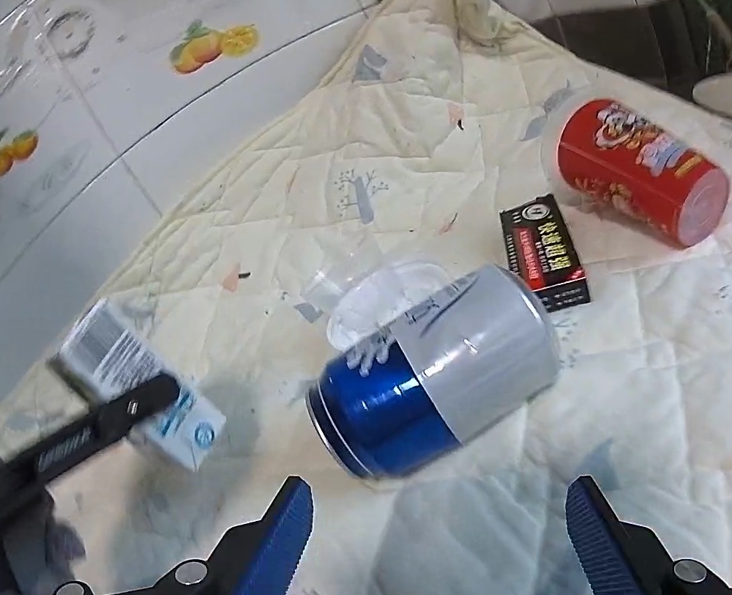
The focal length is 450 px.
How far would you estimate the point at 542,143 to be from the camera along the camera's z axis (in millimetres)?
395

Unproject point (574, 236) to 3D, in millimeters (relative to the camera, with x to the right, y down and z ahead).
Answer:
(144, -47, 293)

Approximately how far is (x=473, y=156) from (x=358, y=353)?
302 millimetres

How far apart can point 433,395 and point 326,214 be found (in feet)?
0.956

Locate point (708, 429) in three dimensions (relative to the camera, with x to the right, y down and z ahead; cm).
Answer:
(14.6, 5.2, 14.6)

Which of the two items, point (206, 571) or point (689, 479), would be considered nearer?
point (206, 571)

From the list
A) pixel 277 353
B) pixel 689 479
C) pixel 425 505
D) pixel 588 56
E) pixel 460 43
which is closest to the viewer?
pixel 689 479

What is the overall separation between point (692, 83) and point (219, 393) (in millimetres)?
722

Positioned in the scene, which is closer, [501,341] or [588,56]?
[501,341]

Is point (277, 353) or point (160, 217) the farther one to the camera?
point (160, 217)

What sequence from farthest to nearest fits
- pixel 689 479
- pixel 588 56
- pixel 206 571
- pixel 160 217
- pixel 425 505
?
pixel 588 56 → pixel 160 217 → pixel 425 505 → pixel 689 479 → pixel 206 571

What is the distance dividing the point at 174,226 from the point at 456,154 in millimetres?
293

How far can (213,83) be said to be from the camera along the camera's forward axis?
0.444 metres

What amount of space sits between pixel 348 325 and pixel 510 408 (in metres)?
0.153

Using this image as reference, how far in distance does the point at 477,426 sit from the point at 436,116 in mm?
330

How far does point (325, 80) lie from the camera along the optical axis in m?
0.469

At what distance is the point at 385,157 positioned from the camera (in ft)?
1.414

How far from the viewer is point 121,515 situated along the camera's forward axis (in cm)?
31.6

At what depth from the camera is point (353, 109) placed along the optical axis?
43.7 cm

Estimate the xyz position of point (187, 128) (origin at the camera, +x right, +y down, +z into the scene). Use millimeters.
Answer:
(-200, -190, 447)

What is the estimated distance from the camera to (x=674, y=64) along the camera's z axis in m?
0.477

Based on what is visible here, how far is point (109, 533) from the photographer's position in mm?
306

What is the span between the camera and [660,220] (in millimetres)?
226
